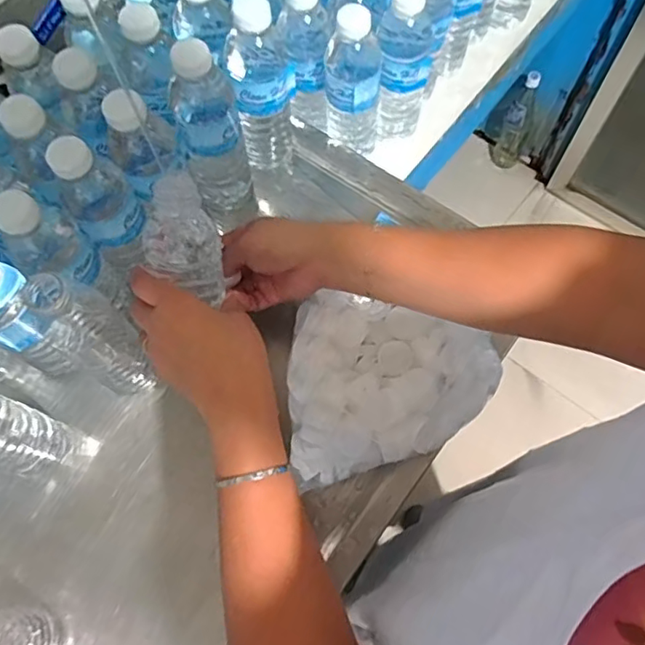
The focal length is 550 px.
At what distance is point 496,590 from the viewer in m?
0.24

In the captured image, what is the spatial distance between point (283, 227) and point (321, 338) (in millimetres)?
102

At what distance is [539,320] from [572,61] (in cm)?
122.3

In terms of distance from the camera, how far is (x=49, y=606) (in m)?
0.47

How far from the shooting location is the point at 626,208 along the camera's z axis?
62.49 inches

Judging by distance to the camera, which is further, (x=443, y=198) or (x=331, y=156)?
(x=443, y=198)

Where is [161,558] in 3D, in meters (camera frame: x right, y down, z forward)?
(-0.146, 0.217, 0.491)

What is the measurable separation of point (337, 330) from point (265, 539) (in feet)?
0.72

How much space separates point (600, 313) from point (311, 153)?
0.39m

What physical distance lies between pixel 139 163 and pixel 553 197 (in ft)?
4.75

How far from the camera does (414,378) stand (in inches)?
18.76

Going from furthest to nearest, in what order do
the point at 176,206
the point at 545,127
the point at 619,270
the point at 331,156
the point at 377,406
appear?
the point at 545,127 > the point at 331,156 > the point at 377,406 > the point at 176,206 > the point at 619,270

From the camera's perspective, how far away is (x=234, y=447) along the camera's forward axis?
0.35m

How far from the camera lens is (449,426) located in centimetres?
47.9

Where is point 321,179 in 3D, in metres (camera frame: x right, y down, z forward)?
(-0.001, -0.155, 0.630)

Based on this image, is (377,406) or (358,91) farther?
(358,91)

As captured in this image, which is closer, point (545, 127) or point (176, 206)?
point (176, 206)

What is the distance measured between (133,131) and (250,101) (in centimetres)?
12.3

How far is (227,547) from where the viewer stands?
13.33 inches

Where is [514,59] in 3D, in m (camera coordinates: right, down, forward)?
(0.259, -0.348, 0.775)

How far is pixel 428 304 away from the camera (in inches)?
16.97

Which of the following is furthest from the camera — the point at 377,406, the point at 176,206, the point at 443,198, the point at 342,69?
the point at 443,198

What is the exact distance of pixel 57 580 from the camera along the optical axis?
1.575ft
